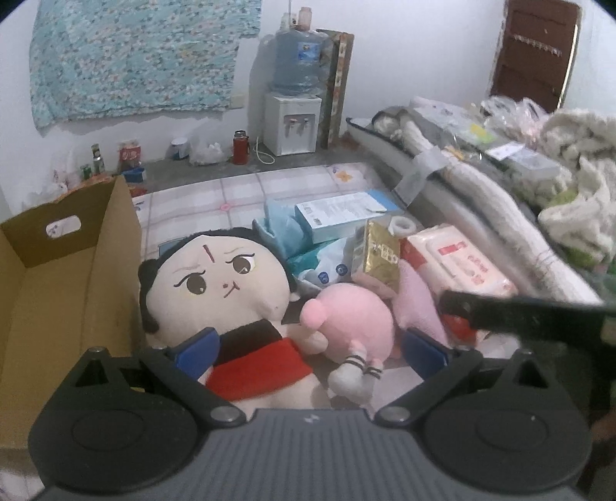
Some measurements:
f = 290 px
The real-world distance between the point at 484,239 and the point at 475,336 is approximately 6.6 inches.
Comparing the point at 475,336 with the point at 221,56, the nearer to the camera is the point at 475,336.
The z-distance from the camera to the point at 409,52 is 63.0 inches.
